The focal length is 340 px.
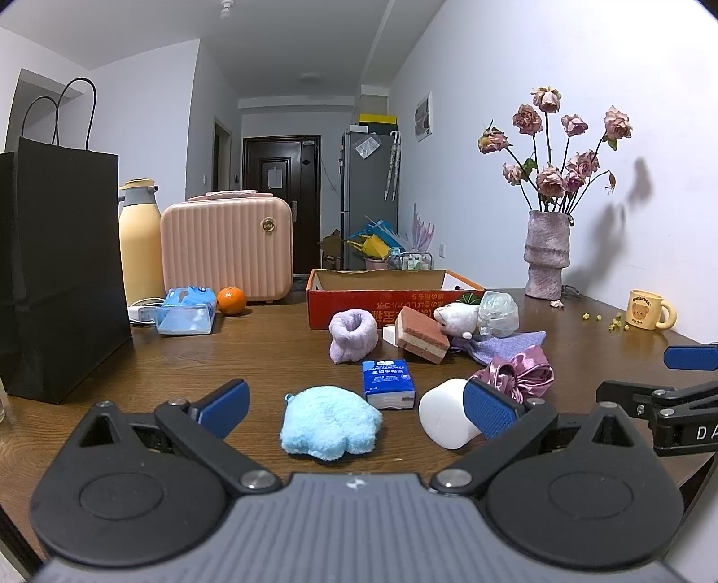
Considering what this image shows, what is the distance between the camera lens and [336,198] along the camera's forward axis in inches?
191.70

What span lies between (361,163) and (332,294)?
2904mm

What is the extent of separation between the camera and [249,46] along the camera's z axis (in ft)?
8.205

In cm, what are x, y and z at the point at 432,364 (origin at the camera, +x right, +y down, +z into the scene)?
(10.4, 9.1, 45.4)

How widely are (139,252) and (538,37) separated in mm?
1537

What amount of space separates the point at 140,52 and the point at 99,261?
3319 millimetres

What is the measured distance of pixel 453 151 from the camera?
6.163 feet

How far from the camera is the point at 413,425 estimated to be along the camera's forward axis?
1.036 ft

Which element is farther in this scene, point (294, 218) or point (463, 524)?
point (294, 218)

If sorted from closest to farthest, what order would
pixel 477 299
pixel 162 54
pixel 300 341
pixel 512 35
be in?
pixel 300 341 → pixel 477 299 → pixel 512 35 → pixel 162 54

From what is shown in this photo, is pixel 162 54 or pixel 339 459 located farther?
pixel 162 54

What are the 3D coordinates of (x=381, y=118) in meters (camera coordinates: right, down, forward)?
(0.248, -1.907, 3.173)

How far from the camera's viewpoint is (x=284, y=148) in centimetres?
456.6

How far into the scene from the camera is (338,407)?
0.288 metres

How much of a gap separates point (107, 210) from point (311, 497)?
0.569 metres

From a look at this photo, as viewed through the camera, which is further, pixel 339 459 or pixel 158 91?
pixel 158 91

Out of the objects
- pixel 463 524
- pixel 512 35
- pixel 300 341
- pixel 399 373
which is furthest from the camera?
pixel 512 35

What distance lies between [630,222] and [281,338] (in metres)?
0.931

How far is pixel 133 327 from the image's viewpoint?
21.81 inches

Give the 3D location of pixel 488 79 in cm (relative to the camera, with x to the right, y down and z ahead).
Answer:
(65.7, -110.9, 133.4)

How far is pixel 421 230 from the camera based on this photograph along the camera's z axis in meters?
2.618

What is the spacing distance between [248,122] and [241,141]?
1.046 ft

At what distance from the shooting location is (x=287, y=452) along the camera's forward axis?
271 mm
